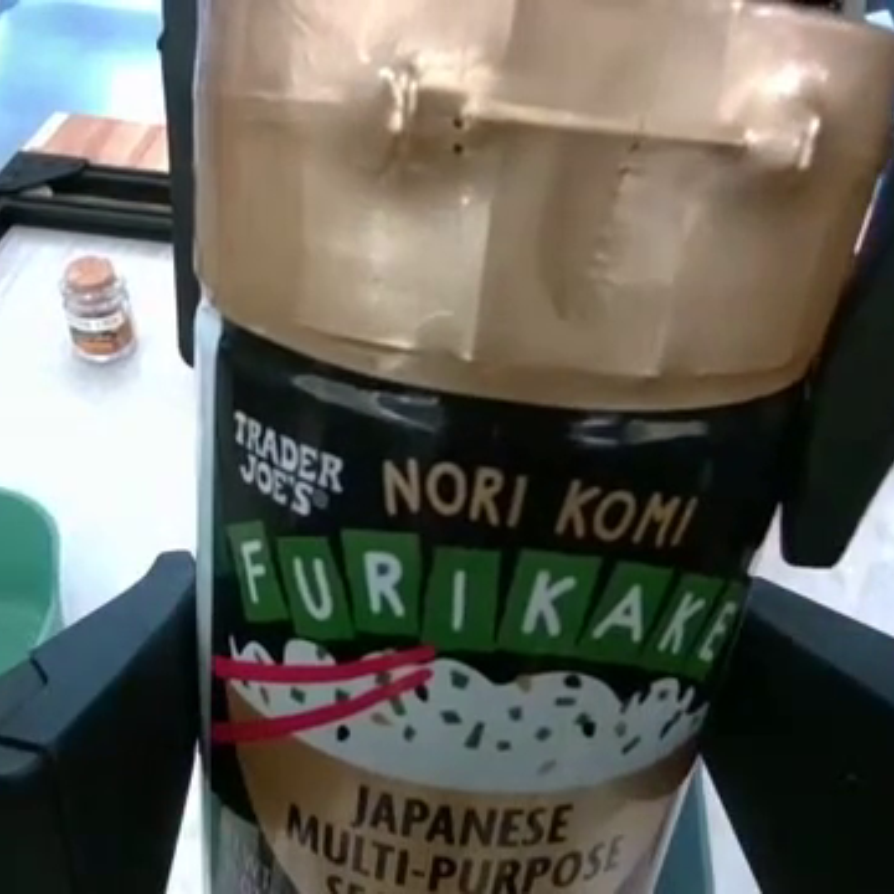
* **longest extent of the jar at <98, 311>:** 6.7 cm
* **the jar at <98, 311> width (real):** 4.0 cm
